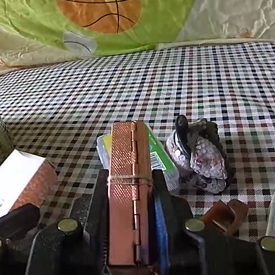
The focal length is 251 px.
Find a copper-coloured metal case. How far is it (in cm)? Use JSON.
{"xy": [127, 190], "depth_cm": 9.9}
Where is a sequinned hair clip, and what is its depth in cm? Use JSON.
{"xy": [200, 158], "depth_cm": 17.7}
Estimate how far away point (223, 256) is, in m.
0.062
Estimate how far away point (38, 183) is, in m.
0.161
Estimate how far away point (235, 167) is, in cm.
20.0
